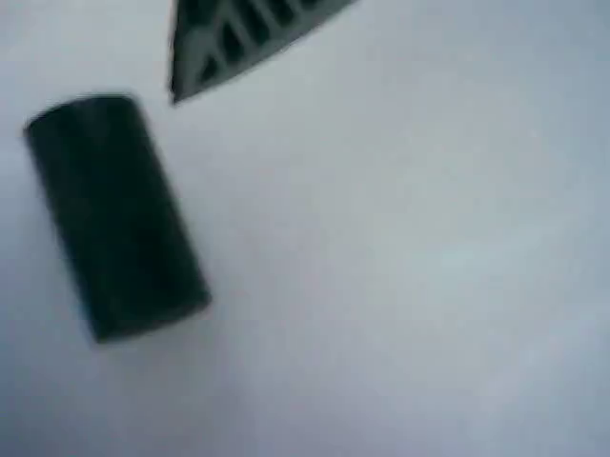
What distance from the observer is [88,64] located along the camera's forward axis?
6.69 inches

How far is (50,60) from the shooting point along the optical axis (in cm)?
16.9

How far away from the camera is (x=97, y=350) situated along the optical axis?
0.180m

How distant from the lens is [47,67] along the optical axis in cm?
16.9

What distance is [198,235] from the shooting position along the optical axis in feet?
0.591

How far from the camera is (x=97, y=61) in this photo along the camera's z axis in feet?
0.559

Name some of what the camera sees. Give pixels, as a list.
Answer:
- sleeve (114, 213)

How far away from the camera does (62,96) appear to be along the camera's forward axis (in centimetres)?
17.0

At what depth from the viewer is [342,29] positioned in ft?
0.591

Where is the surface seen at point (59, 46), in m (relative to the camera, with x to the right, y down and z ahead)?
(-0.093, -0.068, 0.169)
